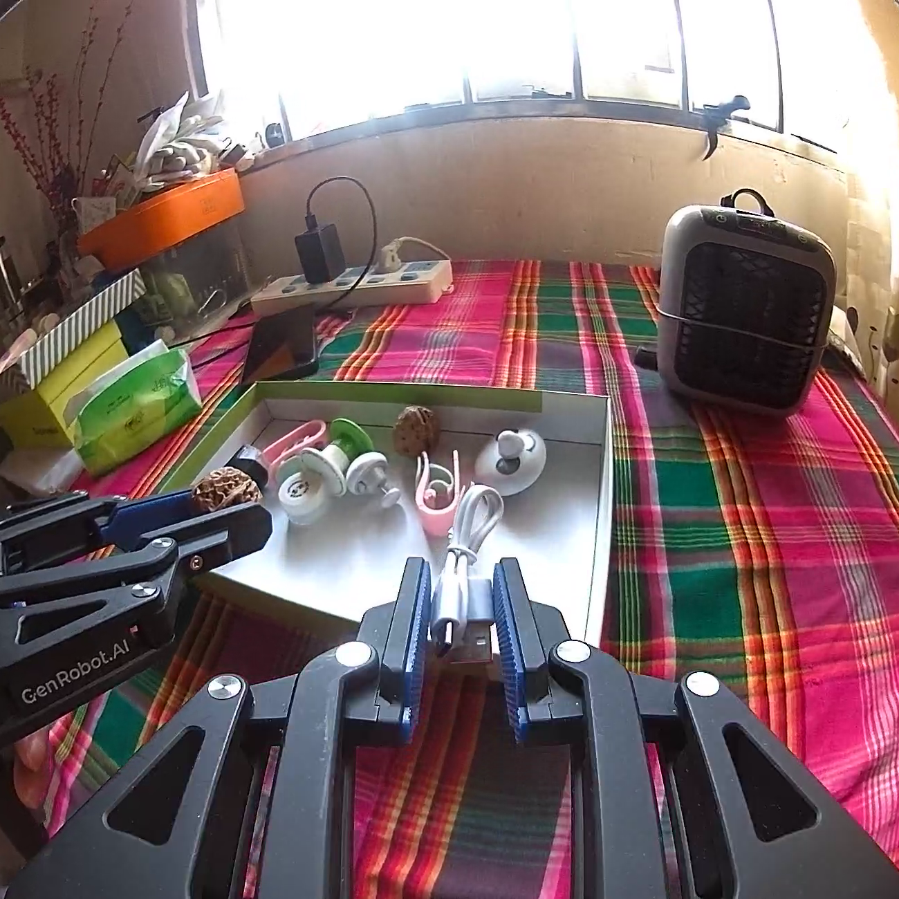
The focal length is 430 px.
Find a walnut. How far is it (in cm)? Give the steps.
Location: (415, 435)
Opposite edges: (416, 406), (416, 457)
Size in the image = 457 − 406 = 51 px
True size ≈ 2.8 cm
Distance from the camera = focal length × true size / size in the image = 430 × 2.8 / 51 = 23.6 cm
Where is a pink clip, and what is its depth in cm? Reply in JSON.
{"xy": [434, 497], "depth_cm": 20.8}
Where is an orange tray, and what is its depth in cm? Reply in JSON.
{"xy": [192, 207], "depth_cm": 40.8}
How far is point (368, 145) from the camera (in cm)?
45.4
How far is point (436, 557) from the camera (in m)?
0.202
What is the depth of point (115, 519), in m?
0.121
